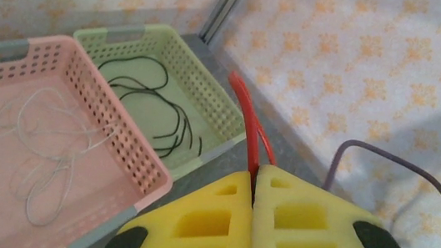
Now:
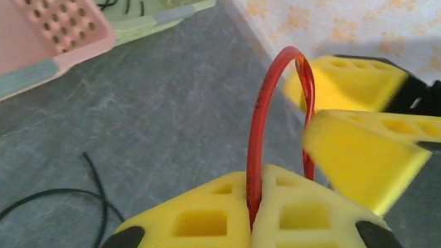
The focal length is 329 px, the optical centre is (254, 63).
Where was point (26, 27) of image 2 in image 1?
[123, 175]
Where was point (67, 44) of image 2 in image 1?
[146, 186]
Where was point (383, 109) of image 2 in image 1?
hidden
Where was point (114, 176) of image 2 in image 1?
out of view
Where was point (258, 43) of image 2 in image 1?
[307, 147]
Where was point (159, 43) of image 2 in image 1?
[214, 167]
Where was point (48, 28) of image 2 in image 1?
[135, 176]
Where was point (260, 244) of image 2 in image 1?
on the gripper
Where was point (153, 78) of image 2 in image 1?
hidden
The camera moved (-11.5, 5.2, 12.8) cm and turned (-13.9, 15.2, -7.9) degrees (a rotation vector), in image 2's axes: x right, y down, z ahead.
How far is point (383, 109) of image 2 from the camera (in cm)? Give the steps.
Same point in image 1: hidden, so can't triangulate
Estimated depth ≈ 17.6 cm
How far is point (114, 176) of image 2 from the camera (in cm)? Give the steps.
Same point in image 1: out of view, so can't triangulate
Estimated depth ≈ 31.6 cm
